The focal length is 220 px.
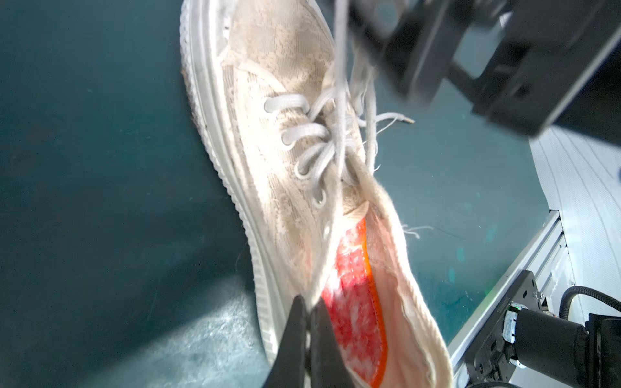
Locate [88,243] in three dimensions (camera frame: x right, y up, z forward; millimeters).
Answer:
(-104, -24, 103)

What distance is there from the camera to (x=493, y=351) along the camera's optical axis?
0.250 metres

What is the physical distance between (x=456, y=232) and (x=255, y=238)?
9.66 inches

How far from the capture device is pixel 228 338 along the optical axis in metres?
0.128

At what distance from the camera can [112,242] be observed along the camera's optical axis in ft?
0.350

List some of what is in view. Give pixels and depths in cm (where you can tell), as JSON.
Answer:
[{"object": "laces", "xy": [312, 134]}, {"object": "red-and-orange insole", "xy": [353, 302], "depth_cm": 10.1}]

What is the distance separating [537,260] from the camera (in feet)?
1.173

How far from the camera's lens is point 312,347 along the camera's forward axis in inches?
2.78

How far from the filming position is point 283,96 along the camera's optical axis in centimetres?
11.4

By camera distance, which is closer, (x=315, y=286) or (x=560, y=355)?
(x=315, y=286)

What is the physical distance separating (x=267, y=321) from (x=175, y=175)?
0.097 m

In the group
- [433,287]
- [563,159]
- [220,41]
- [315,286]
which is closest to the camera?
[315,286]

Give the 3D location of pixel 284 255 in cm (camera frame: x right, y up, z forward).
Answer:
(-1.1, -2.7, 9.6)

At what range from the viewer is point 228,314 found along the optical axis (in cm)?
13.0

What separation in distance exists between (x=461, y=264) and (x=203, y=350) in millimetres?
273

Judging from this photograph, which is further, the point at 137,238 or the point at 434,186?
the point at 434,186

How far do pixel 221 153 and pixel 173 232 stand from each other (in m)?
0.050

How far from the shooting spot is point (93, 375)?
100 millimetres
